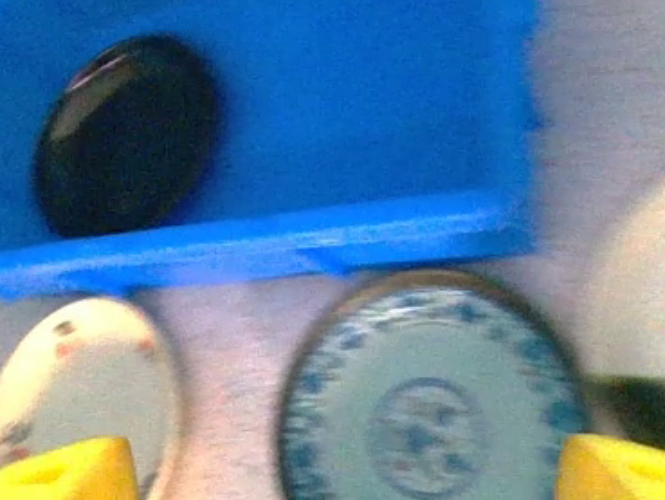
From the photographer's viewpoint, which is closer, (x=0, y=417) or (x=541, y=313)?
(x=541, y=313)

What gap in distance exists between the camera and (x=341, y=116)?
0.400 meters

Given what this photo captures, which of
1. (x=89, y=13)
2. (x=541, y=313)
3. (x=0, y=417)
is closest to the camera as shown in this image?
(x=541, y=313)

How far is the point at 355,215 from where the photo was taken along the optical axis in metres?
0.267

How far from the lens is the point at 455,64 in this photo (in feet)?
1.229

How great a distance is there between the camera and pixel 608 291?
311mm

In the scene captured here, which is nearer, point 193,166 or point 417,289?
point 417,289

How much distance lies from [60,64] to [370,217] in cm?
34.3

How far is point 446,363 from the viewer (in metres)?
0.332

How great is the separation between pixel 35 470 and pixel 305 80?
361mm

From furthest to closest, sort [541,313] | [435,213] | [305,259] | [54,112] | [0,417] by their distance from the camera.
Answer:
[54,112] → [0,417] → [305,259] → [541,313] → [435,213]

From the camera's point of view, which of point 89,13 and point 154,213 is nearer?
point 154,213

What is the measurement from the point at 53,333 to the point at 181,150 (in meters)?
0.141

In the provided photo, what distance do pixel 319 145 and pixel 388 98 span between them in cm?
4.7

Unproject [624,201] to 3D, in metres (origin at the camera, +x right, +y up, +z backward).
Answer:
(0.133, 0.022, -0.320)

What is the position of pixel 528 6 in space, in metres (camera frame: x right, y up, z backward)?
(0.075, 0.093, -0.263)

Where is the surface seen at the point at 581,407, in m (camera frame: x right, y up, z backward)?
(0.102, -0.064, -0.291)

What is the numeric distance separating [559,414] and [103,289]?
0.264 meters

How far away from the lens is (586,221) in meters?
0.325

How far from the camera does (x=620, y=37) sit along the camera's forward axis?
1.127 ft

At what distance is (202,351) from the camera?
404mm

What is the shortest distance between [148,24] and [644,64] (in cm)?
33.9

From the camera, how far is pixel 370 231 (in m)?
0.266
